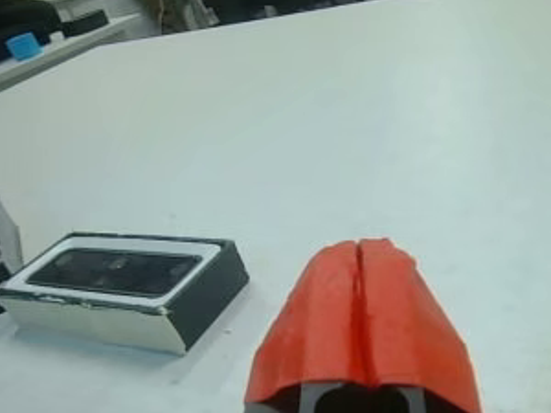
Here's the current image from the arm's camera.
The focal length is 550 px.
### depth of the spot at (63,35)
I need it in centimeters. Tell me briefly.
In this image, the depth of the spot at (63,35) is roughly 134.6 cm.

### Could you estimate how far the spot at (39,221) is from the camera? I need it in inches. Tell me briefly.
Along the camera's viewing axis, the spot at (39,221) is 15.3 in out.

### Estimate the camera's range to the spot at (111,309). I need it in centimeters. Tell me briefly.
The camera sees the spot at (111,309) at a depth of 22.4 cm.

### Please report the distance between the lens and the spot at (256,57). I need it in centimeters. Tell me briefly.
The spot at (256,57) has a depth from the camera of 62.6 cm.

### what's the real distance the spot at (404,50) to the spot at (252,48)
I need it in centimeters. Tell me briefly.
The straight-line distance between the spot at (404,50) and the spot at (252,48) is 22.1 cm.

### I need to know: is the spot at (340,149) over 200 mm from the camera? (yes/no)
yes

